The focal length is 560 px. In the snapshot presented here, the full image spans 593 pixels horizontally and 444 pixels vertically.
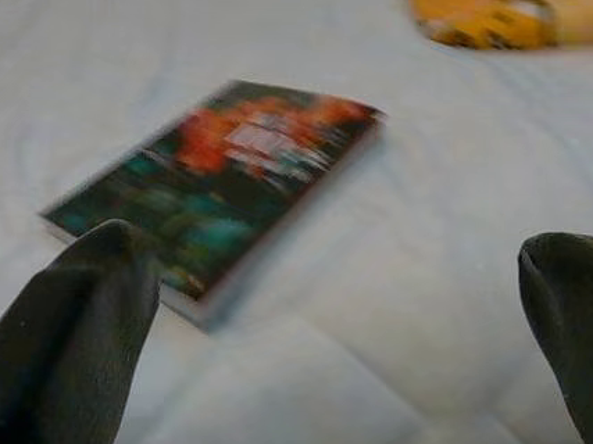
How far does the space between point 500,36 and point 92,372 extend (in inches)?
19.11

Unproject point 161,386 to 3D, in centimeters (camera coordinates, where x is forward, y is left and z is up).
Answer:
(28.7, 6.8, -8.3)

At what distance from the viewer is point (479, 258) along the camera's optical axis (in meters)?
0.313

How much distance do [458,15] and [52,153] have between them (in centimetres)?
37.6

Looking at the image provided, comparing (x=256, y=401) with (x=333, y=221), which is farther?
(x=333, y=221)

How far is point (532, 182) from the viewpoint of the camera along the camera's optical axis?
13.57 inches

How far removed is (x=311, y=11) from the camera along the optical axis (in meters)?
0.617

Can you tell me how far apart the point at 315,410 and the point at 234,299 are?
0.239ft

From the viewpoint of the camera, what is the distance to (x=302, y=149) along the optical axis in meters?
0.373

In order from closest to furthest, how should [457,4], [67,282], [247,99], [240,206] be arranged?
1. [67,282]
2. [240,206]
3. [247,99]
4. [457,4]

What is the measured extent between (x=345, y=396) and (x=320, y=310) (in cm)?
4.6

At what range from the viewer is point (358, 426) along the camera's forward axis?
0.280m

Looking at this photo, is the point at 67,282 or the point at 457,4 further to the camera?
the point at 457,4

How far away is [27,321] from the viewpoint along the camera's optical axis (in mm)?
67

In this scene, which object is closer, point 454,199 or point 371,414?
point 371,414

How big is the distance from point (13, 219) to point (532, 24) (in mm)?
433

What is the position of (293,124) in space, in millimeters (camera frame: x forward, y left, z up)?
(398, 2, 69)

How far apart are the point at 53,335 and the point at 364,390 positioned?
9.35 inches

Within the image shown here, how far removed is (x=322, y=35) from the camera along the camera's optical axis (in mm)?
560

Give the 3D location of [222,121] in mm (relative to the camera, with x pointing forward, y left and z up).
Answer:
(415, 55, 74)

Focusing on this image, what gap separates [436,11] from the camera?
1.780 ft

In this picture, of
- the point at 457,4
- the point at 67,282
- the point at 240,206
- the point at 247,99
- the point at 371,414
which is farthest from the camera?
the point at 457,4

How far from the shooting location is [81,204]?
1.189ft
